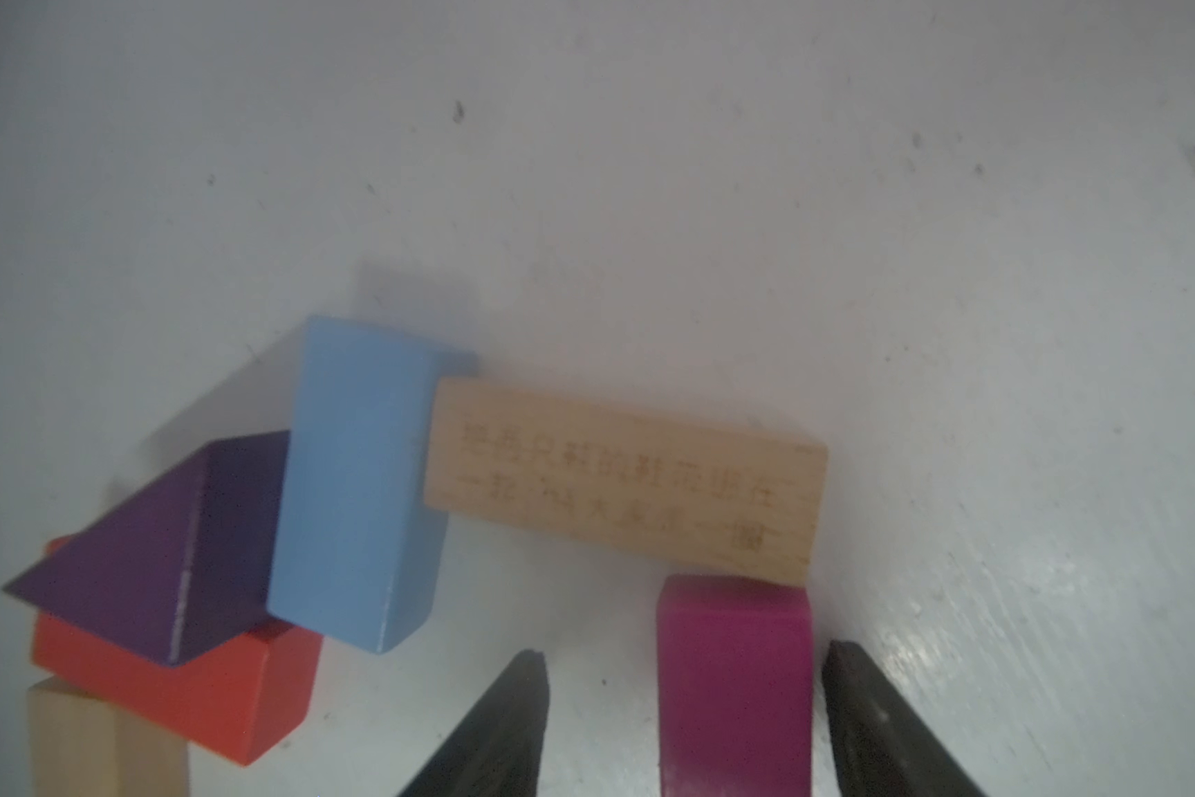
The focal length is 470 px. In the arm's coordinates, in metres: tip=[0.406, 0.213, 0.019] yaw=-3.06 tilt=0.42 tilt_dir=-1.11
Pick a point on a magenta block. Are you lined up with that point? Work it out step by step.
Magenta block: at (734, 679)
Where the gripper would land: (653, 658)
Error right in the picture: about 0.016 m
Error up in the picture: about 0.008 m, after correcting for the viewing angle (in raw pixels, the point is below the landing spot)
Picture right, in the arm's axes = (cos(yaw), sin(yaw)) = (cos(-3.06), sin(-3.06)) = (-0.997, -0.082)
Picture up, in the arm's axes = (-sin(yaw), cos(yaw)) = (0.082, -0.997)
Move = error right * picture right + error up * picture up = 0.016 * (-0.997, -0.082) + 0.008 * (0.082, -0.997) = (-0.015, -0.009) m
Goal = tip + move = (0.406, 0.213) + (-0.015, -0.009) = (0.391, 0.204) m
Length of the move = sqrt((-0.015)^2 + (-0.009)^2) = 0.017 m
Lined up (within 0.02 m)? 0.017 < 0.02, so yes
